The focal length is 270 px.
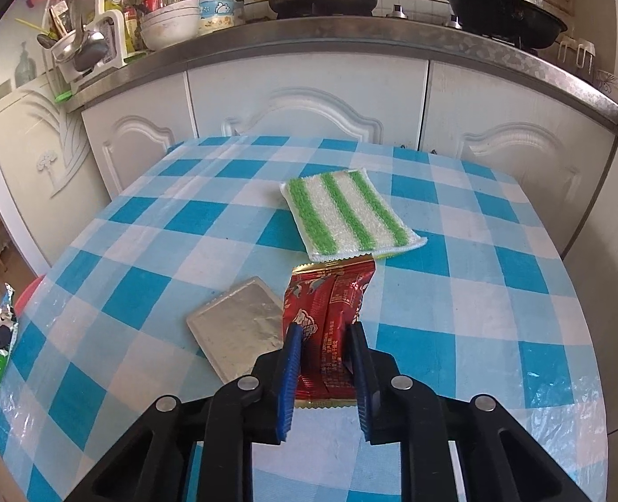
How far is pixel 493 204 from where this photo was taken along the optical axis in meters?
0.288

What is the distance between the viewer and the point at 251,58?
1.180ft

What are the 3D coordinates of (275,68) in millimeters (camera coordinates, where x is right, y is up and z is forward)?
(-60, 293, 367)

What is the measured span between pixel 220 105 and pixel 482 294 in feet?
1.608

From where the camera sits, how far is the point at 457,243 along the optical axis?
0.779 feet

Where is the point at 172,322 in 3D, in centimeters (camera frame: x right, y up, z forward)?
(-10.3, -5.2, 18.3)

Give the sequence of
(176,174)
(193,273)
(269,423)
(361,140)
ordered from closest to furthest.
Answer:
(269,423) < (193,273) < (176,174) < (361,140)

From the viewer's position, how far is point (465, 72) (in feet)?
0.968

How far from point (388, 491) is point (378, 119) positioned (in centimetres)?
45.4

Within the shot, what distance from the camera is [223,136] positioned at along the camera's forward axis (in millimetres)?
466

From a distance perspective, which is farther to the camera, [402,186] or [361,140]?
[361,140]

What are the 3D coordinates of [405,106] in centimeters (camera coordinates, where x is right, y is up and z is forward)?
(14.6, 22.8, 36.4)

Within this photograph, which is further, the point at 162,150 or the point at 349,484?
the point at 162,150

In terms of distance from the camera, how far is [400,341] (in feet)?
0.550

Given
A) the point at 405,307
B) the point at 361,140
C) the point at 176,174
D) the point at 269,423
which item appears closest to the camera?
the point at 269,423

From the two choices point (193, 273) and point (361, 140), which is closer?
point (193, 273)

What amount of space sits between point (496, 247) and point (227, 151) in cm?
40.0

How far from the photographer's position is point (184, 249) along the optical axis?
0.241 m

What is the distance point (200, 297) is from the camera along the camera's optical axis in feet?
0.655

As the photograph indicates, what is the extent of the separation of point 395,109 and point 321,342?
395 mm

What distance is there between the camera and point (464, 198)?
0.297m

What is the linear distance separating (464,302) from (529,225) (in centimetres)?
18.4

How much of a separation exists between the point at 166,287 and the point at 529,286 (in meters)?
0.325
